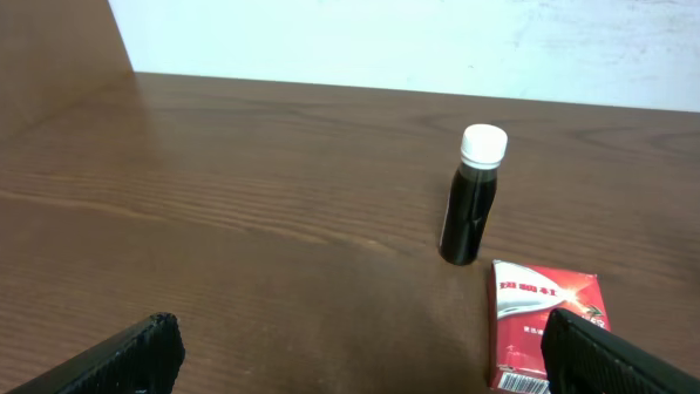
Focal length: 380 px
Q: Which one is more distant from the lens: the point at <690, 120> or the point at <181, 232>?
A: The point at <690, 120>.
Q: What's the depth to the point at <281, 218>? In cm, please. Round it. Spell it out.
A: Thirty-seven centimetres.
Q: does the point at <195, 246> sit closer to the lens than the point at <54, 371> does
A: No.
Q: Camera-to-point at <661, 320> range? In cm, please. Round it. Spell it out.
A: Twenty-seven centimetres.
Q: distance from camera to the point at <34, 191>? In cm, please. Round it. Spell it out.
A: Forty centimetres.
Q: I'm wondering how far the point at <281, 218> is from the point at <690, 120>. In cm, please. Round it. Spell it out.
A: Fifty-six centimetres.
